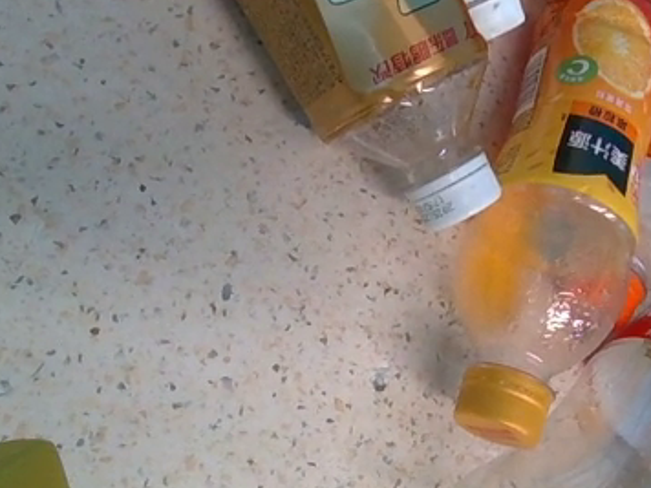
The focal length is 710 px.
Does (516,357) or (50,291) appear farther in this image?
(516,357)

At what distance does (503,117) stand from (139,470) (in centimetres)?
20.3

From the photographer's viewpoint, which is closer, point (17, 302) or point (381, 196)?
point (17, 302)

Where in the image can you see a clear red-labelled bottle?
[646, 423]

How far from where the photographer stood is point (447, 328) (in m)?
0.27

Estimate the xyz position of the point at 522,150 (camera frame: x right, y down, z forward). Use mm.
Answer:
(73, -35, 258)

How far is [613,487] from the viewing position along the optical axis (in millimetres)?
233

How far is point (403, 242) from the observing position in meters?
0.27

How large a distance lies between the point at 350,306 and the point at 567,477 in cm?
9.3

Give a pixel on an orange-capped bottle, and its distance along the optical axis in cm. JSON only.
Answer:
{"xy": [554, 203], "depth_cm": 23.8}

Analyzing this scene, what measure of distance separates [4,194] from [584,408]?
0.20 m

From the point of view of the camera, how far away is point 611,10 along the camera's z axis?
0.913 ft

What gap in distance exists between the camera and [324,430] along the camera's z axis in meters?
0.24

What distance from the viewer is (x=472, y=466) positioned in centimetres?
26.4

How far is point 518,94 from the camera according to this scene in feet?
1.04

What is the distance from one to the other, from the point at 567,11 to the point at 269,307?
0.18m

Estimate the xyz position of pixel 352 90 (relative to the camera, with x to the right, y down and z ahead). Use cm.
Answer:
(0.8, -4.7, 21.6)

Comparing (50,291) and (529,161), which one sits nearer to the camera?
(50,291)

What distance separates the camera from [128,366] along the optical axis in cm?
21.4
